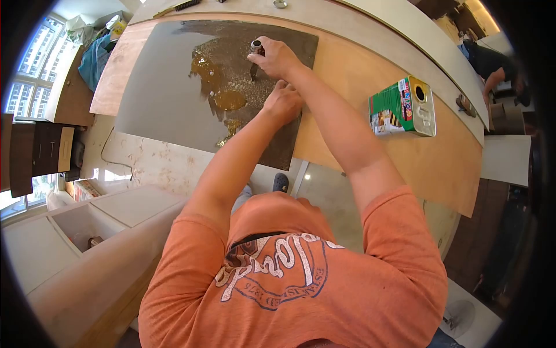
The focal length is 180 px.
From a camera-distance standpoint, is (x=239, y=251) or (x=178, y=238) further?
(x=239, y=251)

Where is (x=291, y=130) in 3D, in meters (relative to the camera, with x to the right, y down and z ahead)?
(0.057, -0.130, 0.500)

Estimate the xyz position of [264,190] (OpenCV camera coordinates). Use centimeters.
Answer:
(-5.2, 10.2, 124.5)

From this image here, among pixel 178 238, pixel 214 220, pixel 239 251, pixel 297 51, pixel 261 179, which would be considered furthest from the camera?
pixel 261 179

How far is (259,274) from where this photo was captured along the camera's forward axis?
0.214m

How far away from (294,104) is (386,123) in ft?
0.982

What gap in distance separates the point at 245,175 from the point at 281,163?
0.224 meters

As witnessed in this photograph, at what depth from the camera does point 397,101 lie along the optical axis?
0.377m

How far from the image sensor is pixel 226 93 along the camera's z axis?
1.621 ft

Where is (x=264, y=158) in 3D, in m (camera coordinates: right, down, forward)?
(-0.022, -0.050, 0.529)

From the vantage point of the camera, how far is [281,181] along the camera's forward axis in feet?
4.170

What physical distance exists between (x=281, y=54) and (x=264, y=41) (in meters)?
0.054

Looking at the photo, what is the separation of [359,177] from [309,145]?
335 mm

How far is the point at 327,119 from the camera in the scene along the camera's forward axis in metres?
0.276

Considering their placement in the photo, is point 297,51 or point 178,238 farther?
point 297,51

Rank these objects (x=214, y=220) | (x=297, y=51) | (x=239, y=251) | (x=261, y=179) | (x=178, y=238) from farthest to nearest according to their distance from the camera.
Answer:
(x=261, y=179)
(x=297, y=51)
(x=239, y=251)
(x=214, y=220)
(x=178, y=238)

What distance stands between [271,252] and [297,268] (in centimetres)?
5.7

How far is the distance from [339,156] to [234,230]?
27.6 cm

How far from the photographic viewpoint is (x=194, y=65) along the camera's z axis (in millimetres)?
476

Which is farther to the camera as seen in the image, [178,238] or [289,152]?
[289,152]

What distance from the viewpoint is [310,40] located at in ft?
1.594

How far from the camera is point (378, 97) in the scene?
0.468m

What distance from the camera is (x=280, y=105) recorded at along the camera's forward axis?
38.1 centimetres
